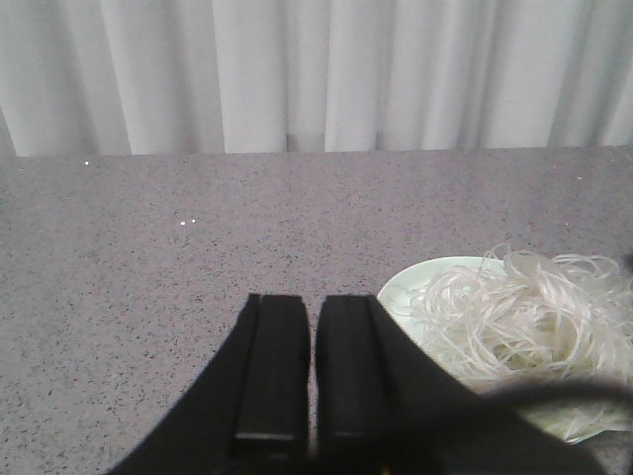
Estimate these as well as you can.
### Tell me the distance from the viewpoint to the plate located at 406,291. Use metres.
0.425 m.

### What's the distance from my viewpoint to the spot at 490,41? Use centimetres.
68.1 cm.

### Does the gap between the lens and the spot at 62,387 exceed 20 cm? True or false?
True.

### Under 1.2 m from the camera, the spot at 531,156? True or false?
True.

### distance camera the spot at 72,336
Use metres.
0.402 m.

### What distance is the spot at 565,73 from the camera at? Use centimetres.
66.7 cm.

